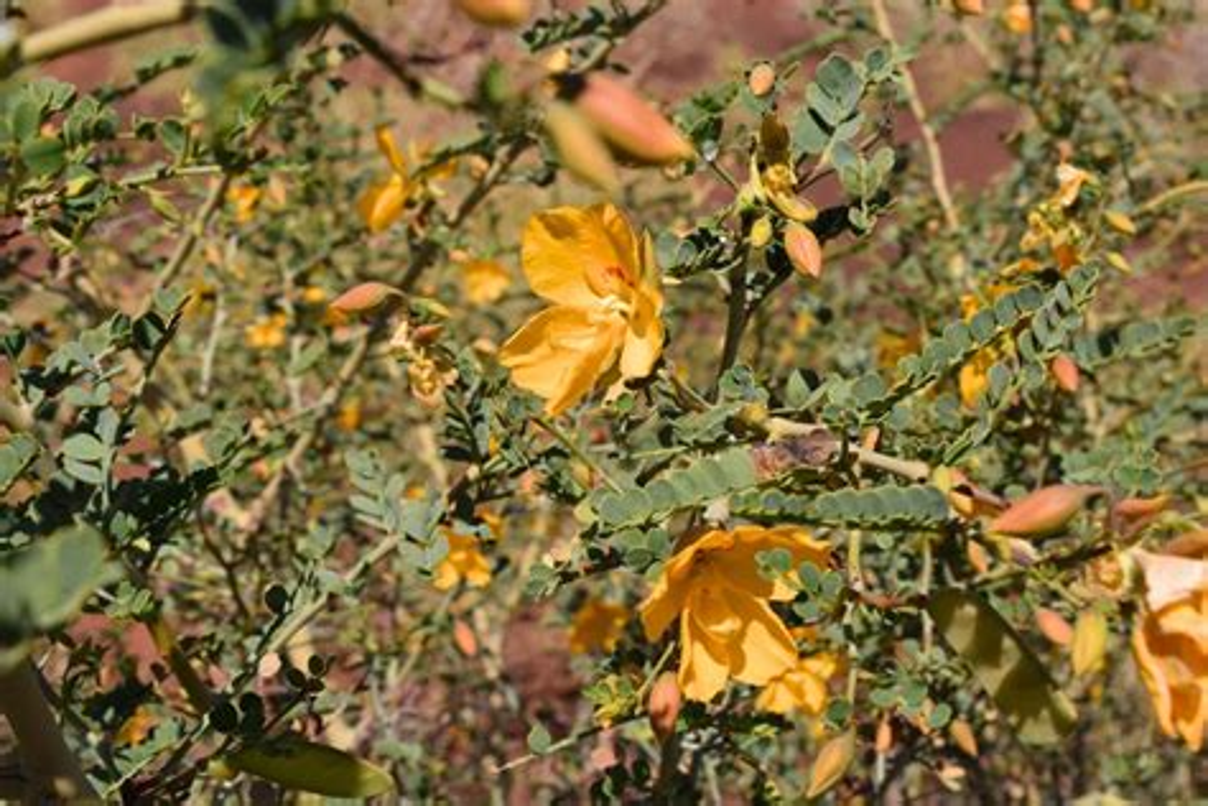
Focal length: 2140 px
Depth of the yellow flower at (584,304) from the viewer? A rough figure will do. 410 mm
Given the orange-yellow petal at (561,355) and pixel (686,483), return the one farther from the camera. the orange-yellow petal at (561,355)
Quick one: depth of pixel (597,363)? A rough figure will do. 392 mm
